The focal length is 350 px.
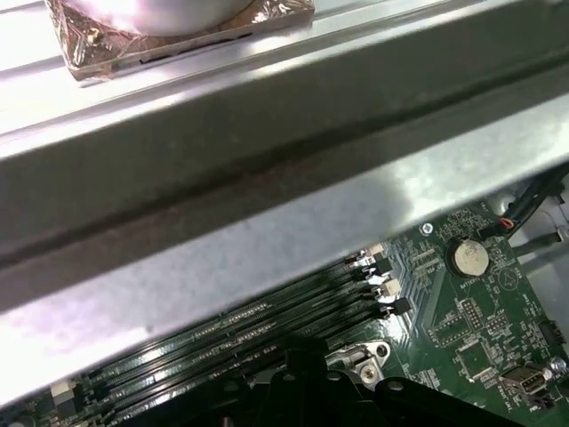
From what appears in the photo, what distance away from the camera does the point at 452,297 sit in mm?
191

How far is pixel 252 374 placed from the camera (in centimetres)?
16.9

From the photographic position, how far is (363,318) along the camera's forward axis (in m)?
0.180

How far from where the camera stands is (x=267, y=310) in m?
0.175

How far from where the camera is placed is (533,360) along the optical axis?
0.190 m

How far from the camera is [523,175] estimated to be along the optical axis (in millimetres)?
37

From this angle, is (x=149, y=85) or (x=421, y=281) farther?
(x=149, y=85)

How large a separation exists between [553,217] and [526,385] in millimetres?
115

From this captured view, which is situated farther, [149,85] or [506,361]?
[149,85]

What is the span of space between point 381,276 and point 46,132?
7.86 inches

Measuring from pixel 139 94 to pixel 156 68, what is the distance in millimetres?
22

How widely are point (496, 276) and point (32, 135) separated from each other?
0.274m

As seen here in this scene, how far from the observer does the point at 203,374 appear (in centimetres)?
16.6

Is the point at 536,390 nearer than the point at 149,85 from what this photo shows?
Yes

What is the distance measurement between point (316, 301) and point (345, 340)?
0.024 meters

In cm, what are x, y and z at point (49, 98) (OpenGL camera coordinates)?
(-13.6, 7.0, -20.3)

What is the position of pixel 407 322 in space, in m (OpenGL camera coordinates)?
(0.066, -0.055, -0.185)

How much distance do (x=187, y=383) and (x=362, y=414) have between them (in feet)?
0.339

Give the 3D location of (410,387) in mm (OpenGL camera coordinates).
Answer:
(39, -52, -108)

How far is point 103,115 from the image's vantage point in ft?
0.666

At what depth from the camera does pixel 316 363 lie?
0.411 ft
